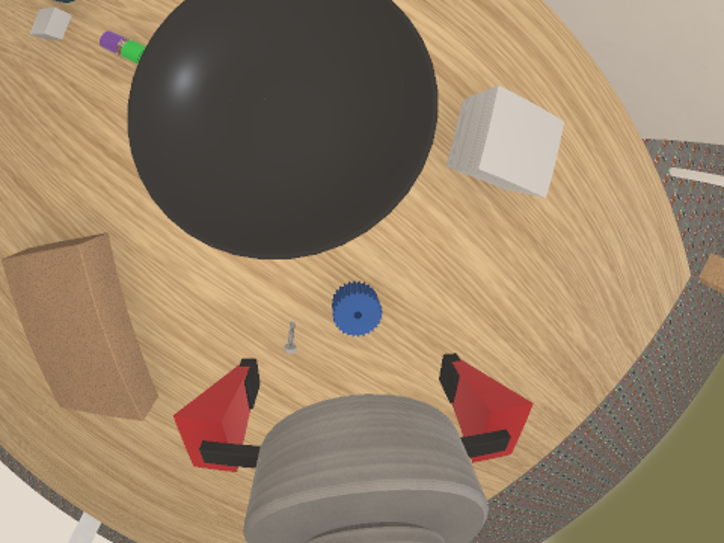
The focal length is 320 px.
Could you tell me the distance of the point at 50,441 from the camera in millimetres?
264

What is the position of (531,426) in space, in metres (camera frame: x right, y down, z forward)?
(0.203, 0.179, 0.314)

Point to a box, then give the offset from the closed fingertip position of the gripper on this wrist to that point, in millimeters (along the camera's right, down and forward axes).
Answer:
[80, 326], offset (-210, -9, 17)

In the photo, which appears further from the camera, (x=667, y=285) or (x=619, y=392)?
(x=619, y=392)

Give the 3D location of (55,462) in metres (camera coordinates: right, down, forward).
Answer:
(-0.484, 0.313, 0.280)

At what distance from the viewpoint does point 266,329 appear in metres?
0.237

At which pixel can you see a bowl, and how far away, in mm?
(281, 121), 187 mm

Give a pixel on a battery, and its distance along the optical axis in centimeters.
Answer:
[121, 46], 14.1 centimeters

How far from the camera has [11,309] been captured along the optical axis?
20.0 centimetres

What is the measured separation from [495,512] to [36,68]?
3.144 metres

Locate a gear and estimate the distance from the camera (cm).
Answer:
(356,303), 21.4 cm

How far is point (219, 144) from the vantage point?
18.5 cm

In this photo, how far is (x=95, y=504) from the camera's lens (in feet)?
1.046

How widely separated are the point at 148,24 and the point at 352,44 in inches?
6.12

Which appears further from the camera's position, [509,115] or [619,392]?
[619,392]

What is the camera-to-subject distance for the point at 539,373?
0.938ft

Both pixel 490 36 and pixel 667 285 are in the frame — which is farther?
pixel 667 285

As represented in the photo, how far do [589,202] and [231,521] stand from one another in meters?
0.563

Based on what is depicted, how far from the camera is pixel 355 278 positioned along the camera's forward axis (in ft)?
0.758

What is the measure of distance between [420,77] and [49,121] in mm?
293

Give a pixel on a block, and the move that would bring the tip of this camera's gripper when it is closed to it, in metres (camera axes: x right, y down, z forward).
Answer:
[506, 142], offset (0.087, -0.124, -0.001)

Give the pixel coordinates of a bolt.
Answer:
(290,340)

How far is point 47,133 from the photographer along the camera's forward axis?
159 millimetres
